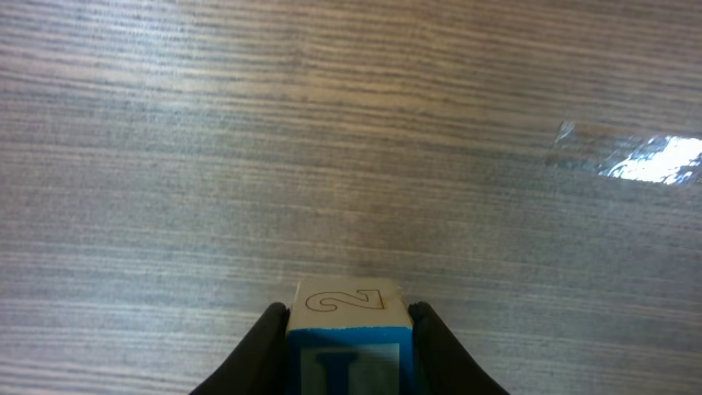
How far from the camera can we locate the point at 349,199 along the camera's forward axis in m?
0.14

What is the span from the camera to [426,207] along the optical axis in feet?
0.47

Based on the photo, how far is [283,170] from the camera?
0.452 feet

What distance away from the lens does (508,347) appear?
158 mm

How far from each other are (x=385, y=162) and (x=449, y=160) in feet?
0.08

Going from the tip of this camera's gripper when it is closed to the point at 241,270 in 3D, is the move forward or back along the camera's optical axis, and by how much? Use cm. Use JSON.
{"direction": "forward", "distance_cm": 5.2}

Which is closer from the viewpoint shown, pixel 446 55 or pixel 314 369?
pixel 314 369

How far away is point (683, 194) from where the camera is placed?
14.2 centimetres

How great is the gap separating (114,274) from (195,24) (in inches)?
4.16

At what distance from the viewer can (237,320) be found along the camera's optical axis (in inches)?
6.04

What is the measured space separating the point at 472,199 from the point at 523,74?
1.96 inches

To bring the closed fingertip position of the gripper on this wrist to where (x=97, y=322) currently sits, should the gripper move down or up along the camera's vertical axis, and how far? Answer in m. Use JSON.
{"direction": "down", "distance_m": 0.020}

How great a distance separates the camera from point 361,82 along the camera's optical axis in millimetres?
130

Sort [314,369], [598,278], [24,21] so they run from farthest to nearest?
[598,278] > [24,21] > [314,369]

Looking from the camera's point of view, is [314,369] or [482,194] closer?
[314,369]

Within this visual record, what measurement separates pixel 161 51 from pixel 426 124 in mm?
100

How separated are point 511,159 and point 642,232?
6.5 centimetres

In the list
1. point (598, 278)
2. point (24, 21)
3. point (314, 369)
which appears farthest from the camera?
point (598, 278)

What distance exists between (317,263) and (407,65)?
0.278ft

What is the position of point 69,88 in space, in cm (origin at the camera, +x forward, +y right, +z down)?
(12.9, -10.4, -4.1)

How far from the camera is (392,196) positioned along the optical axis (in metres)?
0.14

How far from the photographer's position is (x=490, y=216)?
143mm

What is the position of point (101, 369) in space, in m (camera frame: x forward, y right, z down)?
(0.159, -0.113, 0.077)

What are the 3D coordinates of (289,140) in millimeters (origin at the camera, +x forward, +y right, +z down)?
(135, -24, -22)

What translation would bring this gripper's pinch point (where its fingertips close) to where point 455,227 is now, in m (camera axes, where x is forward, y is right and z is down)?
(0.049, 0.043, -0.022)

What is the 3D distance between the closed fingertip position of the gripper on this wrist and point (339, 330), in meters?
0.02
